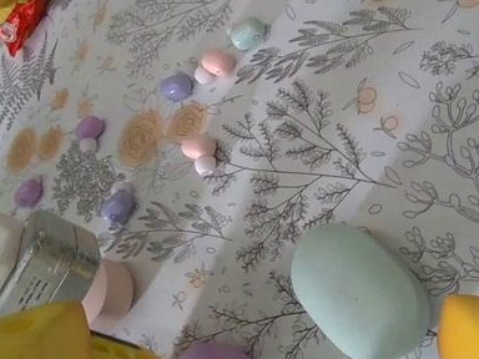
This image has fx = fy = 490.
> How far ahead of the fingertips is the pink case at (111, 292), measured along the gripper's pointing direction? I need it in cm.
13.9 centimetres.
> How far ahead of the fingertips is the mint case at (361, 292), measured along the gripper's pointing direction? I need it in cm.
7.4 centimetres.
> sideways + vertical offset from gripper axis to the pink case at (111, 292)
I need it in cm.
8.1 centimetres left, 12.0 centimetres down.
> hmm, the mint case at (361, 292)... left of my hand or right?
Right.
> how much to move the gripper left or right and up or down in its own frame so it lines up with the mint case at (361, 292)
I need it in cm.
3.9 centimetres right, 6.1 centimetres down.
